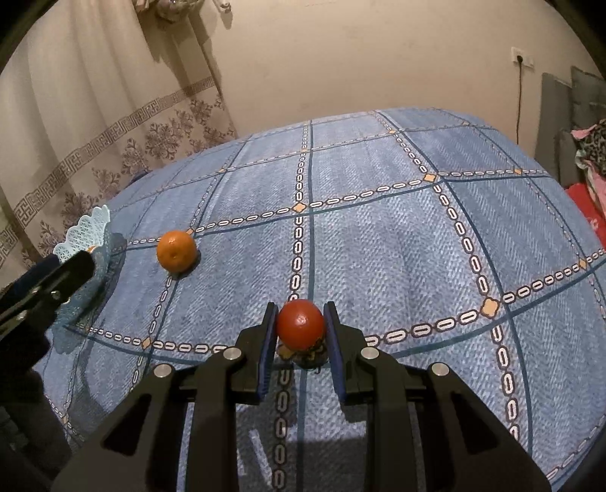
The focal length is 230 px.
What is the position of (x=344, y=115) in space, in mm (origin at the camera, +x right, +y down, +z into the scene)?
(82, -254, 385)

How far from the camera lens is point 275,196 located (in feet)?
0.770

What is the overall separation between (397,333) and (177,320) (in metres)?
0.161

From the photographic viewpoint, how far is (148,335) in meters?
0.159

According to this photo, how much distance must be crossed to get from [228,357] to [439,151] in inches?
10.71

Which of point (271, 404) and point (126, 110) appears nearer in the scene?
point (271, 404)

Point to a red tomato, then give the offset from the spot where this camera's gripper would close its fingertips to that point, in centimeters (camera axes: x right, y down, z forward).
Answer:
(300,323), offset (-0.1, -0.3, -2.7)

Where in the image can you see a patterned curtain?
(76, 132)

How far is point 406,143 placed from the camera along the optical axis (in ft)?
0.793

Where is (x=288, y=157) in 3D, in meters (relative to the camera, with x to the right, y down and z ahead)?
(-0.017, -0.125, 0.299)

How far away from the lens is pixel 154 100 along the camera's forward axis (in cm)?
51.5

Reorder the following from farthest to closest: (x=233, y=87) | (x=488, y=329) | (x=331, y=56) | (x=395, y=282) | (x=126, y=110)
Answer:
(x=233, y=87), (x=331, y=56), (x=126, y=110), (x=395, y=282), (x=488, y=329)

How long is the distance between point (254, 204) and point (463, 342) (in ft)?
0.724

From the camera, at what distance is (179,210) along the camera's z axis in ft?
0.912

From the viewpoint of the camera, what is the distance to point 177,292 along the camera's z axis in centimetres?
18.5

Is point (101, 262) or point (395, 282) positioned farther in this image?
point (101, 262)

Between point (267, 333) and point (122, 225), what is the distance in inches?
14.28

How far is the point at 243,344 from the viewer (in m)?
0.082

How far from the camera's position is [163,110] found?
0.558 m
